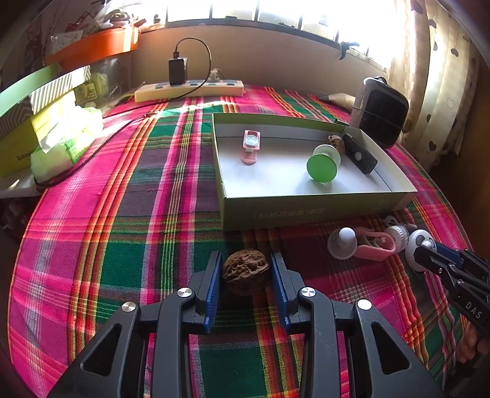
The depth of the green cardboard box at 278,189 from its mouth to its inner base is 0.036 m.
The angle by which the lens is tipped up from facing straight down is 43°.
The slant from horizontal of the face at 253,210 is 89°.
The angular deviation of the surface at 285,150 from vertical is 89°.
